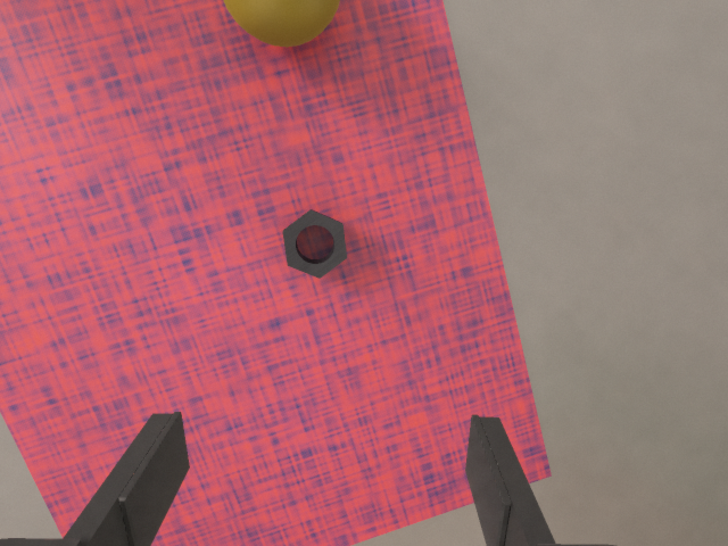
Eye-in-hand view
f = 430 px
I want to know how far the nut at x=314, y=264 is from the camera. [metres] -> 0.233 metres.
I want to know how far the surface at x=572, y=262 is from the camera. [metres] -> 0.268 metres.
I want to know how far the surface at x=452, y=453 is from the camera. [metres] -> 0.280 metres.
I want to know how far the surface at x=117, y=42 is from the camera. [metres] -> 0.220 metres.
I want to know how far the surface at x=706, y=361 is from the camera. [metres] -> 0.290 metres.
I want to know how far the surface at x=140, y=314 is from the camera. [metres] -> 0.243 metres.
